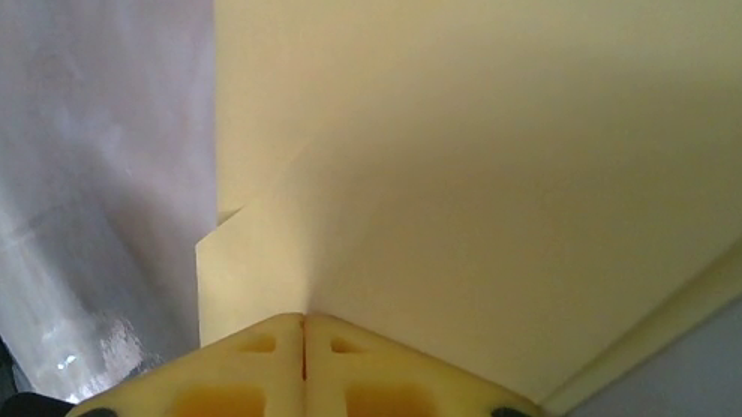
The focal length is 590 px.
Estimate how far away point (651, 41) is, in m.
0.046
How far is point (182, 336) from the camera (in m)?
0.134
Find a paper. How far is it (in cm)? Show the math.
Location: (564, 150)
Endpoints: (444, 5), (708, 266)
Apparent span = √((708 − 444)² + (266 − 5)²) = 371 px
Physical span ≈ 3.2 cm
Distance = focal length × physical span ÷ apparent span = 590 × 3.2 ÷ 371 = 5.1 cm
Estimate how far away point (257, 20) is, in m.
0.082
